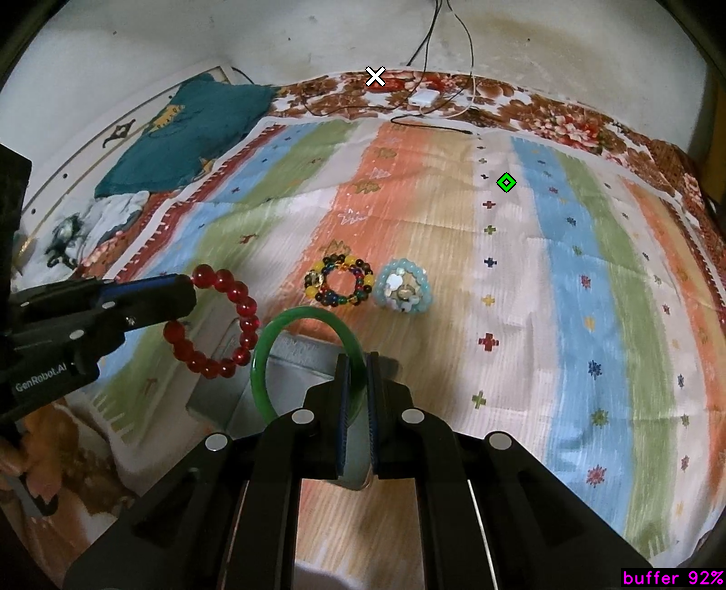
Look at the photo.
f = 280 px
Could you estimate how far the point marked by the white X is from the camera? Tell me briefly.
It's 770 millimetres away.
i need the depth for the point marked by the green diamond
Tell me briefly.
Approximately 412 millimetres.
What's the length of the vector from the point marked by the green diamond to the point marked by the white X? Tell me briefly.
Around 722 millimetres, point to point.
